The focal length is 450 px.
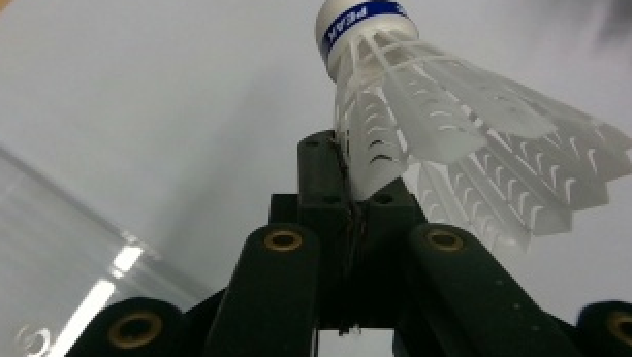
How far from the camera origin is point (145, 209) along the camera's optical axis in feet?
0.941

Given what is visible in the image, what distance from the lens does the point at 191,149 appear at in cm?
30.2

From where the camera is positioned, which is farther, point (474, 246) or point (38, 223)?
point (38, 223)

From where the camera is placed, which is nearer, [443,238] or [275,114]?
[443,238]

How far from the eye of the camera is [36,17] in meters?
0.328

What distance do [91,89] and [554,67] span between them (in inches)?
13.57

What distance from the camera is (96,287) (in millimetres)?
269

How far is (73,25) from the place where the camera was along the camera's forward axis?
328 millimetres

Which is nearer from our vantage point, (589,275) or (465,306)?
(465,306)

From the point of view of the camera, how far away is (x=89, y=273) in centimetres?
27.1

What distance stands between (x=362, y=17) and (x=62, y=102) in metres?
0.287

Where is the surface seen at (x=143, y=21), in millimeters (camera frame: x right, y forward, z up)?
(-133, 333, 121)

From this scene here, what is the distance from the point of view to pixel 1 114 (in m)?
0.300

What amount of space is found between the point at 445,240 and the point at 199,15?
31.4 centimetres

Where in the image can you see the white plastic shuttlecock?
(434, 118)

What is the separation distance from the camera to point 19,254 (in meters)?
0.272

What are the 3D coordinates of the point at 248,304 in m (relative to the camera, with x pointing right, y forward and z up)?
(-0.009, 0.061, -0.017)

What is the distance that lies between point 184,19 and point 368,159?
0.300 meters
